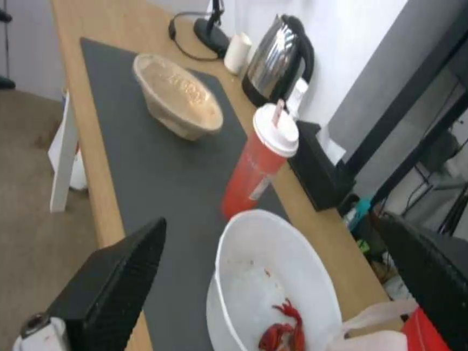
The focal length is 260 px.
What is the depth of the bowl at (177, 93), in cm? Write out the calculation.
Physical size ~ 12.6 cm
Opposite edges: (156, 119), (192, 75)
Size in pixels = sqrt((192 - 156)**2 + (119 - 75)**2) = 57 px
Distance from the camera = focal length * physical size / size in pixels = 260 * 12.6 / 57 = 57.5 cm
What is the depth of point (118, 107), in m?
0.559
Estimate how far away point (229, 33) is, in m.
1.236
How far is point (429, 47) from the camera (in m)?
0.827
